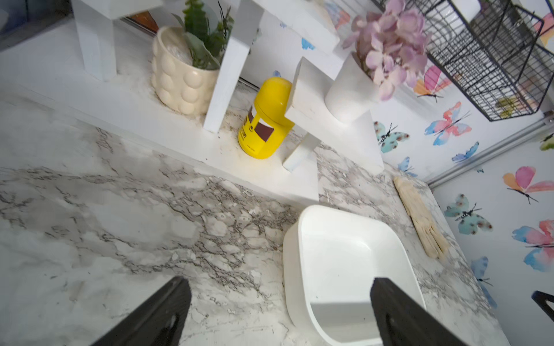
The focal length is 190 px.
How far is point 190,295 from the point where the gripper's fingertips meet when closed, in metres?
0.053

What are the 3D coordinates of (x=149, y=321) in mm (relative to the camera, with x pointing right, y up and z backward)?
(-46, -48, -68)

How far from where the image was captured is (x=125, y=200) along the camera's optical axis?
0.751ft

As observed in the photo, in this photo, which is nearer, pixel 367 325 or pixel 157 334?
pixel 157 334

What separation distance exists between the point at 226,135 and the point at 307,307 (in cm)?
26.8

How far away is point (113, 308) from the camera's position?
182 mm

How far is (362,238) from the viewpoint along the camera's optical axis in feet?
1.280

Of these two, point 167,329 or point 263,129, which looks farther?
point 263,129

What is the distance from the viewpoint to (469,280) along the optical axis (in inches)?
22.46

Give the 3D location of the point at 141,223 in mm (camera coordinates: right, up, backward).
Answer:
(-161, -52, -226)

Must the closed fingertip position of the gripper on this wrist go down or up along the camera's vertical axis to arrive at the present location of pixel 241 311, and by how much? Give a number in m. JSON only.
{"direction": "down", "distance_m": 0.103}

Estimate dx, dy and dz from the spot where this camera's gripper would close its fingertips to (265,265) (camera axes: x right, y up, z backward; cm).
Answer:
(-2.0, -6.9, -18.4)

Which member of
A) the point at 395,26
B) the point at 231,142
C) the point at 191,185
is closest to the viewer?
the point at 395,26

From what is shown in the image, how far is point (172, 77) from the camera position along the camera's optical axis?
26.3cm

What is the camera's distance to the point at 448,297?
0.473 meters

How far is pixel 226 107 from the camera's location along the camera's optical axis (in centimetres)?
28.8

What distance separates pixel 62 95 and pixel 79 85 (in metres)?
0.024

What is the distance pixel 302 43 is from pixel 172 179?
1.298ft

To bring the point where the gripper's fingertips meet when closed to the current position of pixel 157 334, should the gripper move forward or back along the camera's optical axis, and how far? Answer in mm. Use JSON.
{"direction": "back", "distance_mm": 20}

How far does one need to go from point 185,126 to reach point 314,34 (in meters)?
0.229

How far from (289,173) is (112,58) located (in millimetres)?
304

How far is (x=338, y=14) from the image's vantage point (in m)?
0.407

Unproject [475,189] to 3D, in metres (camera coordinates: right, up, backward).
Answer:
(0.701, -0.043, -0.692)

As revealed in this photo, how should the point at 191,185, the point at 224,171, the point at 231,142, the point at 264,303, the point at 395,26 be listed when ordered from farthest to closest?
1. the point at 231,142
2. the point at 224,171
3. the point at 191,185
4. the point at 264,303
5. the point at 395,26

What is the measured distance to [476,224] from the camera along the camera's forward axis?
664 millimetres

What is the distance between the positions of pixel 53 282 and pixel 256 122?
0.263 m
